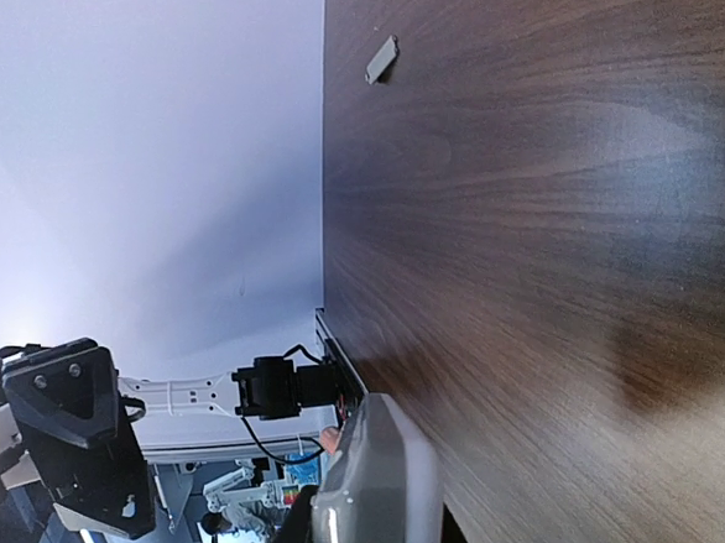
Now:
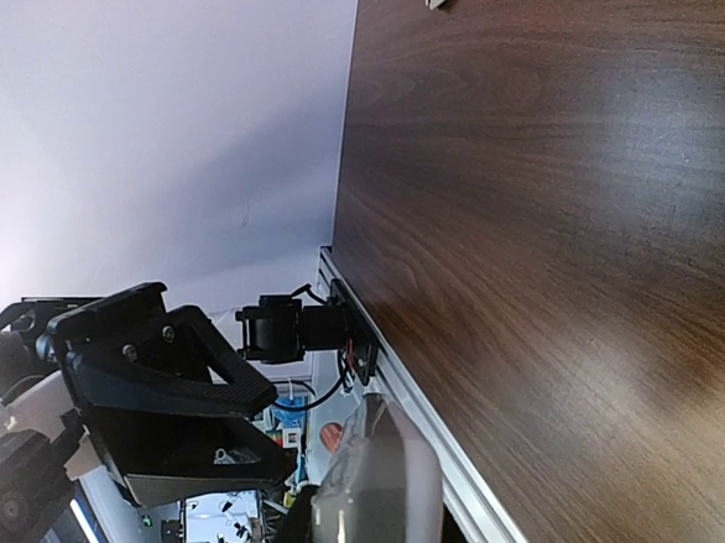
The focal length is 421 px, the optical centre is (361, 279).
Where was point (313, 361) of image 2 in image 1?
[319, 418]
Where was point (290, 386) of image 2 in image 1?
[299, 442]
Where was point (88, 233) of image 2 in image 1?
[98, 309]
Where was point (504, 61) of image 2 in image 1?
[424, 130]
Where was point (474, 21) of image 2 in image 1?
[401, 93]
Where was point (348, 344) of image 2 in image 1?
[339, 399]
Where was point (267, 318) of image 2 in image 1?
[260, 377]
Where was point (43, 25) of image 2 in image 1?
[41, 120]
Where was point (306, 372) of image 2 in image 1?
[313, 429]
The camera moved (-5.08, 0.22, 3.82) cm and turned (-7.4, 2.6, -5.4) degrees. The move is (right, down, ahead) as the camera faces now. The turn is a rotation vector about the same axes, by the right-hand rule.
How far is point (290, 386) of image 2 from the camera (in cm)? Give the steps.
Match in image 1: (299, 442)
Lens distortion: too large to triangulate
Depth by eye ≈ 83.4 cm
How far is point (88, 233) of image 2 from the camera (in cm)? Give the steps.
Match in image 1: (98, 309)
Lens distortion: too large to triangulate
Depth by eye ≈ 61.8 cm
